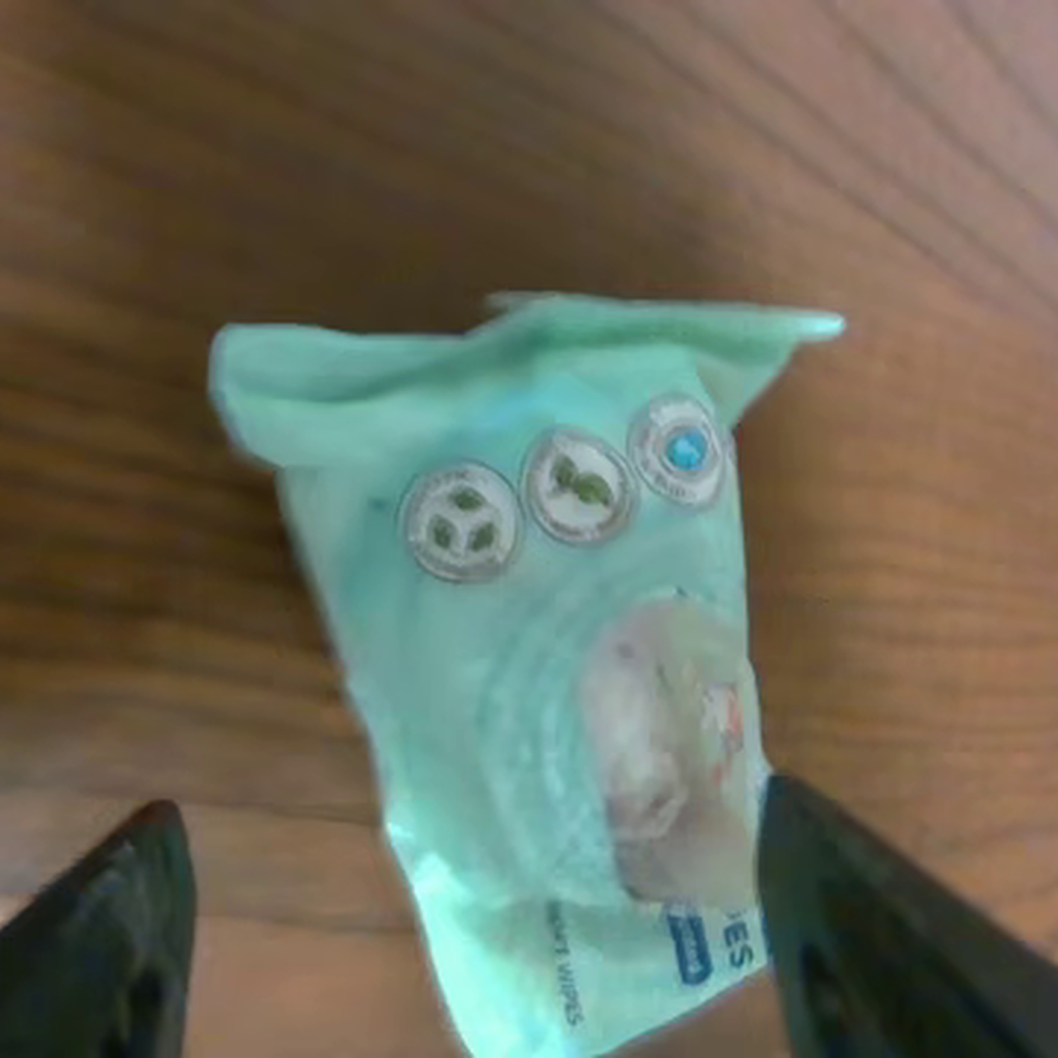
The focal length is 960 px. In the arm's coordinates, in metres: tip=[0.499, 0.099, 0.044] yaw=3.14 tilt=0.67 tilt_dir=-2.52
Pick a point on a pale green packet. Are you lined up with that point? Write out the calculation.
Pale green packet: pixel (504, 456)
Going straight down, the gripper lands at: (265, 749)
Offset right in the picture ≈ 0.016 m
Offset up in the picture ≈ 0.041 m
Picture right, in the arm's axes = (cos(yaw), sin(yaw)) = (cos(3.14), sin(3.14)) = (-1.000, 0.002)
Picture up, in the arm's axes = (-sin(yaw), cos(yaw)) = (-0.002, -1.000)
Move = offset right × picture right + offset up × picture up = 0.016 × (-1.000, 0.002) + 0.041 × (-0.002, -1.000) = (-0.016, -0.041) m
New position = tip + move = (0.499, 0.099) + (-0.016, -0.041) = (0.483, 0.058) m
Length of the move = √((-0.016)² + (-0.041)²) = 0.044 m
Lined up (within 0.02 m)? 0.044 ≥ 0.02, so no
